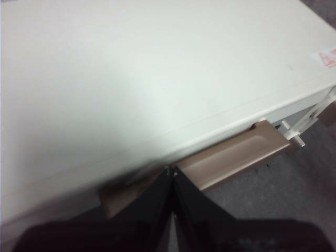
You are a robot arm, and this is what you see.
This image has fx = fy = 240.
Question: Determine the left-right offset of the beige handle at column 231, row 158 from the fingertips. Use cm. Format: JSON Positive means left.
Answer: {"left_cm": -3.9}

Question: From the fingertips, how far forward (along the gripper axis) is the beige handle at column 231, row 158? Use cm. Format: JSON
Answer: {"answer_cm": 4.0}

